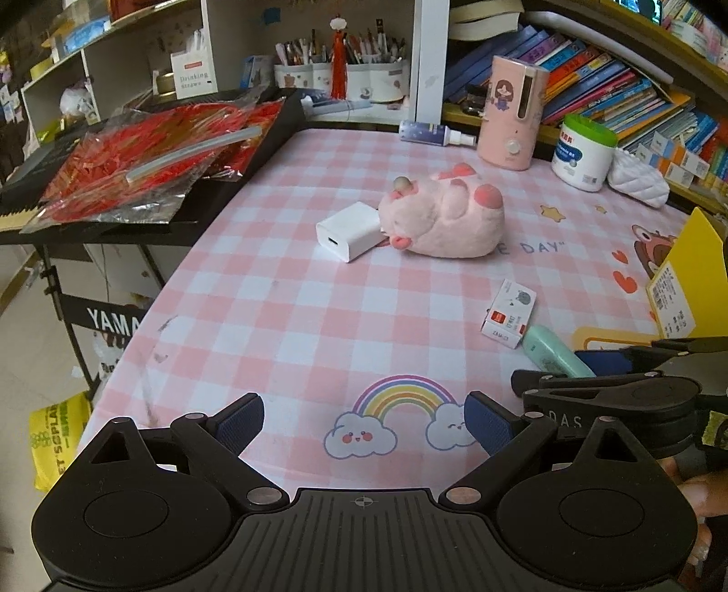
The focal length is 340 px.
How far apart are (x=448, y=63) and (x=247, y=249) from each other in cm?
48.7

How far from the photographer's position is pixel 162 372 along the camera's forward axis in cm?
22.3

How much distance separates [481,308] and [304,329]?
141mm

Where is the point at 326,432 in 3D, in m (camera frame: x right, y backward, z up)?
(-0.024, -0.201, -0.072)

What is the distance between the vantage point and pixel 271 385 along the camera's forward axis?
22.0 centimetres

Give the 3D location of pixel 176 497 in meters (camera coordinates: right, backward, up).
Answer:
(-0.038, -0.054, -0.037)

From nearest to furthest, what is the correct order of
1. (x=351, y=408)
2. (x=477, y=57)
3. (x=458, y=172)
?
1. (x=351, y=408)
2. (x=458, y=172)
3. (x=477, y=57)

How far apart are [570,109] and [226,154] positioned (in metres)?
0.590

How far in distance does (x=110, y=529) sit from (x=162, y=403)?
0.195 meters

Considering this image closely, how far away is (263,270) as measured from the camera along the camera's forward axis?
0.954ft

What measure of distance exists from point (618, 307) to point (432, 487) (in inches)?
10.01

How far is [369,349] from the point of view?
0.786 ft

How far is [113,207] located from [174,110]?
30.9 cm

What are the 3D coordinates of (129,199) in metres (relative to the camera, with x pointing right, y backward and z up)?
(-0.254, -0.286, 0.124)

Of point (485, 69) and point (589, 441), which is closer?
point (589, 441)

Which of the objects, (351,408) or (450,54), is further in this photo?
(450,54)

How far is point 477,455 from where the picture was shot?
0.622 ft

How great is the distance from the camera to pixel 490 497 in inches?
2.34

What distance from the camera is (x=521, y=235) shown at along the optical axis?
13.10 inches

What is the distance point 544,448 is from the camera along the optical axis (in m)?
0.079

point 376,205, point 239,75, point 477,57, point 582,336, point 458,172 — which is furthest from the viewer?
point 239,75

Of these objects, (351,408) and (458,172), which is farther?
(458,172)

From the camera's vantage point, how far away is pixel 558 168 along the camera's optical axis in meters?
0.427
